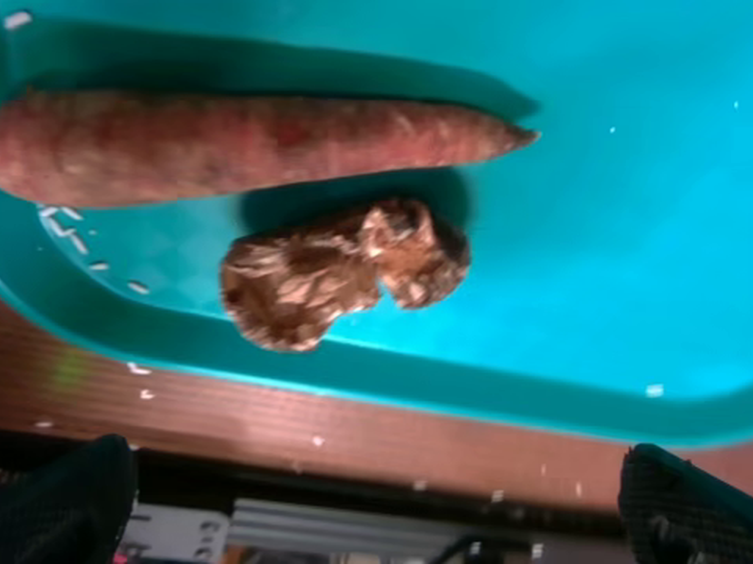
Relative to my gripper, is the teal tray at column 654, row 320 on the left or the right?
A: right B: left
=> A
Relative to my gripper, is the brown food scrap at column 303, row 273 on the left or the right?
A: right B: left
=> B
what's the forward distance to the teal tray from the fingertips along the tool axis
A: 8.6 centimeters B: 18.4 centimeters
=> A
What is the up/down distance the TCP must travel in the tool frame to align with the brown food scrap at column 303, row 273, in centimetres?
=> 1.5 centimeters up
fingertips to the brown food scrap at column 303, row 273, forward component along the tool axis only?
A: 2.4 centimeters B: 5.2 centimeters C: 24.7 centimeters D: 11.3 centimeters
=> B
